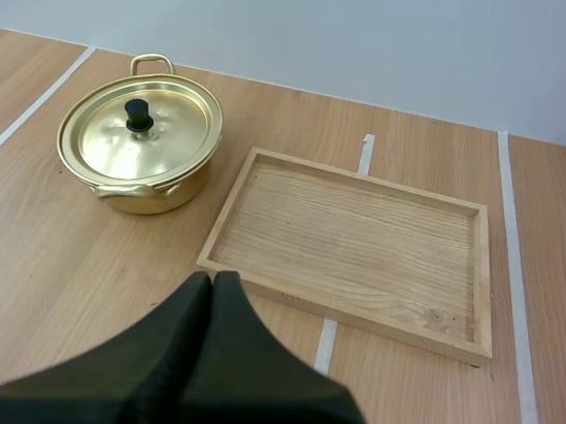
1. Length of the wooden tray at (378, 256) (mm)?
260 millimeters
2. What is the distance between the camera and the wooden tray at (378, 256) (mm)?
395 millimeters
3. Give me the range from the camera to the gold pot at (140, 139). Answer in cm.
40.1 centimeters
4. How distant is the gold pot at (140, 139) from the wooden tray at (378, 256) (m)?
0.264 meters
